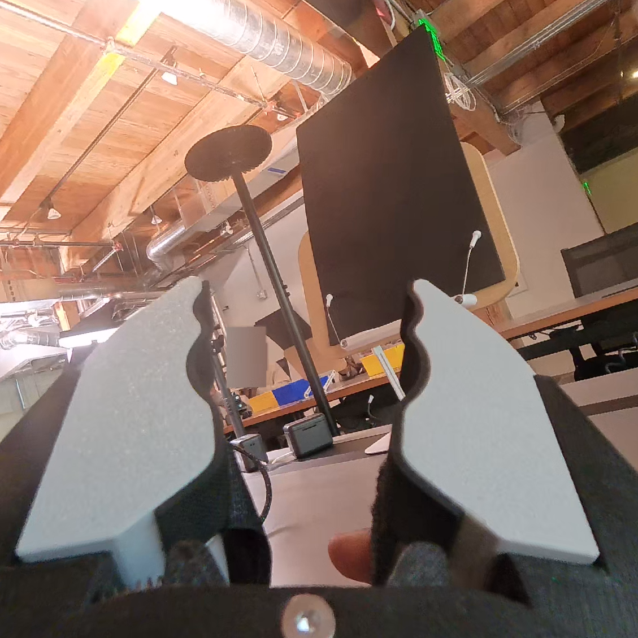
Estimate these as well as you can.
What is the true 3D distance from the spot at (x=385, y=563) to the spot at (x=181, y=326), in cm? approx. 21.2 centimeters
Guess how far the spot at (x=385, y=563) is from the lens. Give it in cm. approx. 25.4 centimeters
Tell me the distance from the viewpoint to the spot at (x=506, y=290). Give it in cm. approx. 56.1 centimeters
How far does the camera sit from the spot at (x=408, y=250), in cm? approx. 65.1 centimeters
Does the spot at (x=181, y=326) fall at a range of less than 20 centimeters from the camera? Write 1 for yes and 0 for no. 1
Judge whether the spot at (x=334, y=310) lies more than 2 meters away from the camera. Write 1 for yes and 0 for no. 0
